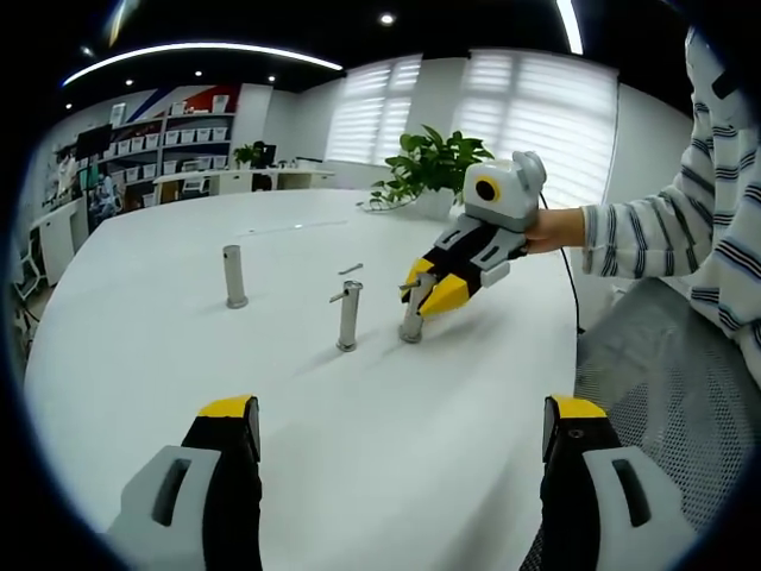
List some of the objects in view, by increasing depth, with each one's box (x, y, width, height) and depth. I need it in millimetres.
1. small metal pin: [329, 281, 34, 71]; 215 mm
2. green potted plant: [370, 125, 123, 94]; 797 mm
3. white window blind: [326, 56, 95, 108]; 3063 mm

